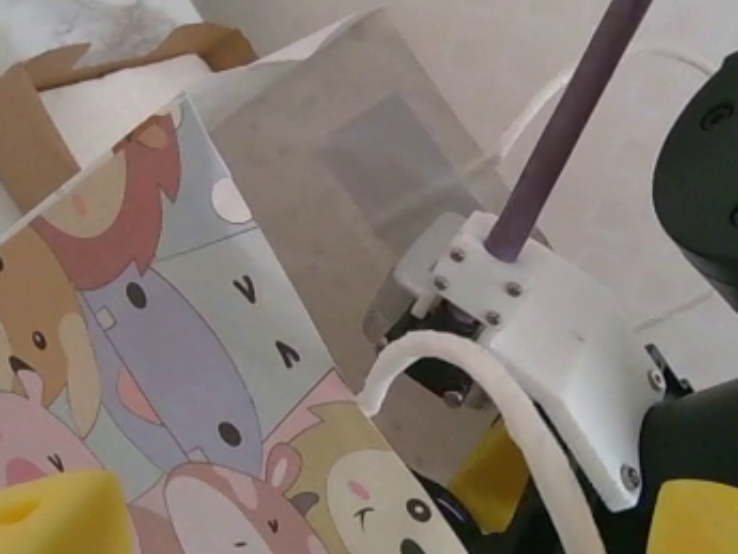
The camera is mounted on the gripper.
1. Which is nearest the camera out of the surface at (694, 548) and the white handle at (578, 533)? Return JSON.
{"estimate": "surface at (694, 548)"}
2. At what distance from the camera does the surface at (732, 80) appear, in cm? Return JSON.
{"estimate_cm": 14.4}
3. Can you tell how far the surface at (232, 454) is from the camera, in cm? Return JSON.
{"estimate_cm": 19.3}
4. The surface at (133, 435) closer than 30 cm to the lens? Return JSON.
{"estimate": true}
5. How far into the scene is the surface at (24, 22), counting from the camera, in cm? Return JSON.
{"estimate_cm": 51.7}
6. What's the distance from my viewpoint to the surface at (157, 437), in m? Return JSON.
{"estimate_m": 0.201}
